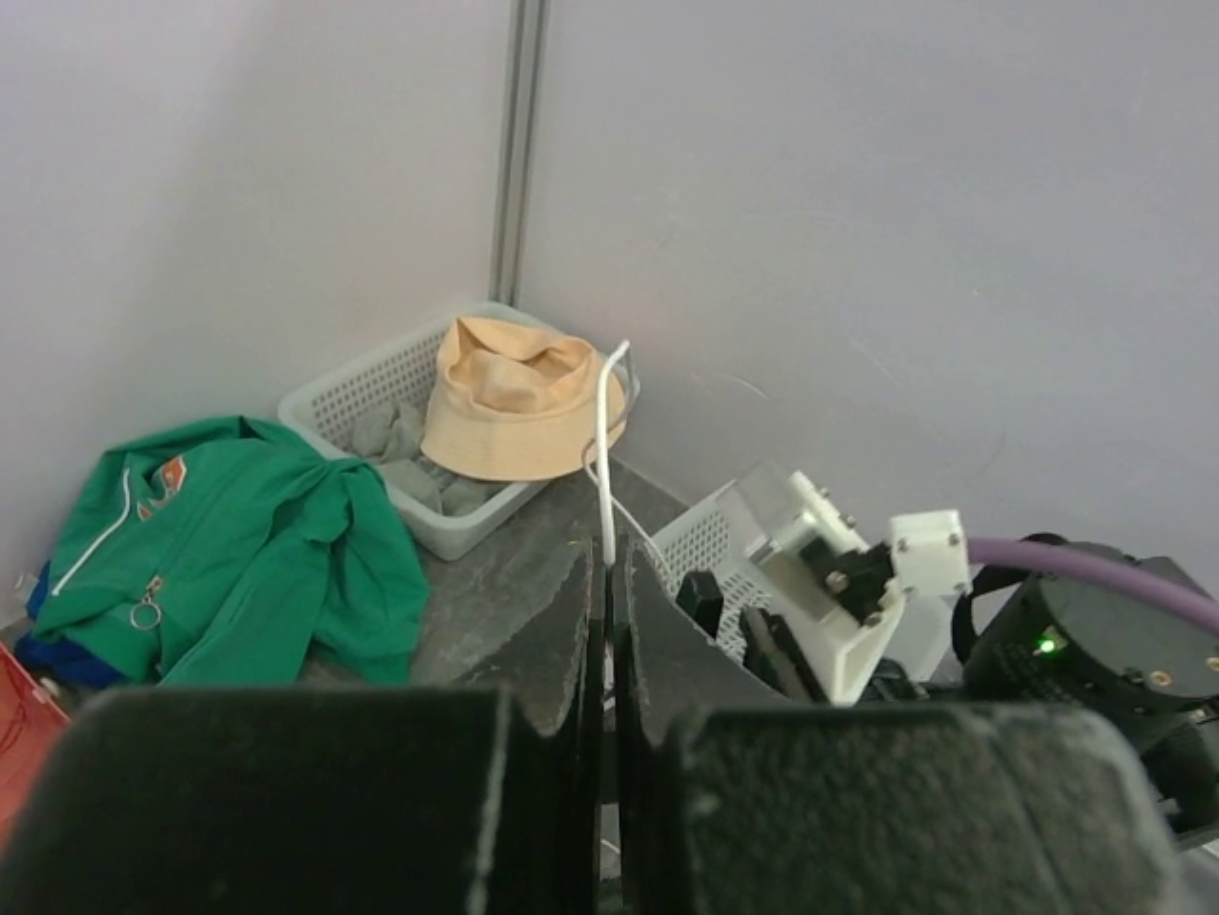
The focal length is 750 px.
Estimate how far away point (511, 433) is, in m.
0.756
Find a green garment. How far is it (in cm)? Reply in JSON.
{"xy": [221, 548], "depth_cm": 59.4}
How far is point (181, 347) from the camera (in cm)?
67.9
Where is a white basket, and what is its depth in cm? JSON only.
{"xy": [324, 408], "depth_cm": 80.8}
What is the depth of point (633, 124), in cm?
77.9
